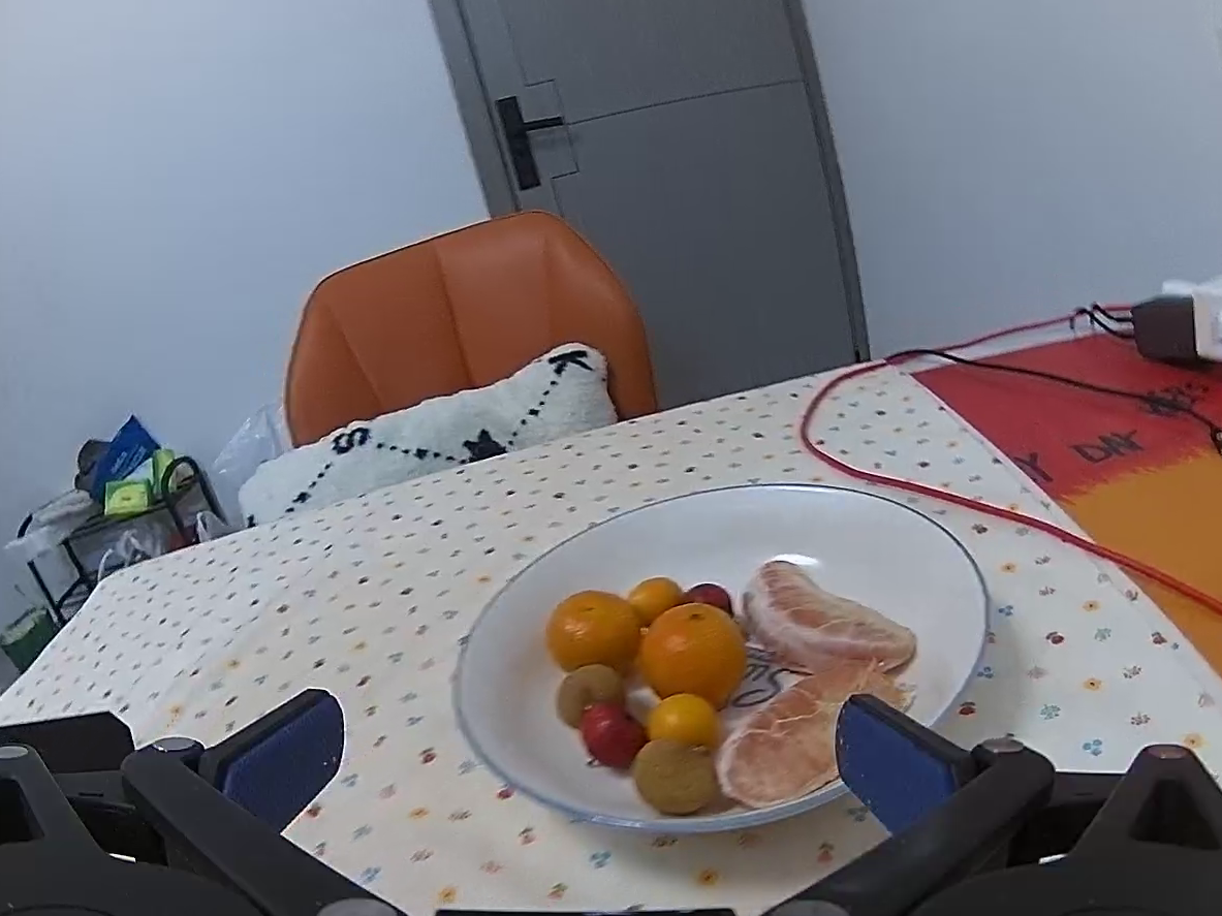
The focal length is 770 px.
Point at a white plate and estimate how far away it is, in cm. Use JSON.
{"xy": [882, 556], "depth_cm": 31.8}
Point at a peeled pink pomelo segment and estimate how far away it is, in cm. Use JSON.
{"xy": [808, 626], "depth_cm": 28.7}
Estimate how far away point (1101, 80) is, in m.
0.706
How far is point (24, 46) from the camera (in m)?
1.447
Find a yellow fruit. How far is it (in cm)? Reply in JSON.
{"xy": [687, 719], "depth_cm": 26.1}
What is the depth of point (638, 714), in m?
0.300
